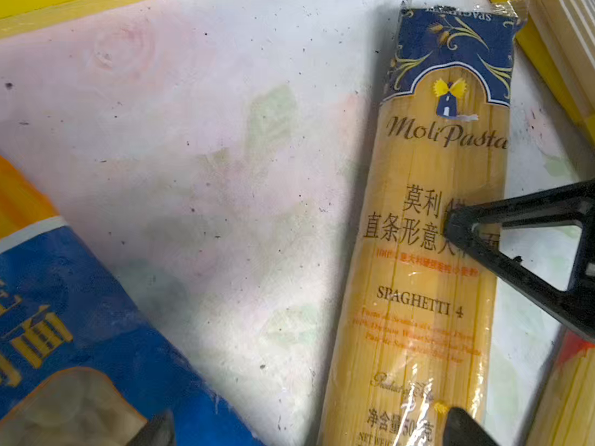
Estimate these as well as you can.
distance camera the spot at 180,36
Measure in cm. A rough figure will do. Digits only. 22
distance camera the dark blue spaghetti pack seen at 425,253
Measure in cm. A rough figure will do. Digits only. 19
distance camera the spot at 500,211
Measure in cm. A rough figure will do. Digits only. 17
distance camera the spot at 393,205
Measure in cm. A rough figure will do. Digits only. 20
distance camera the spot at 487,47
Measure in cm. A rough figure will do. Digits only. 21
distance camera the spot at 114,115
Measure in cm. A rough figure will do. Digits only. 20
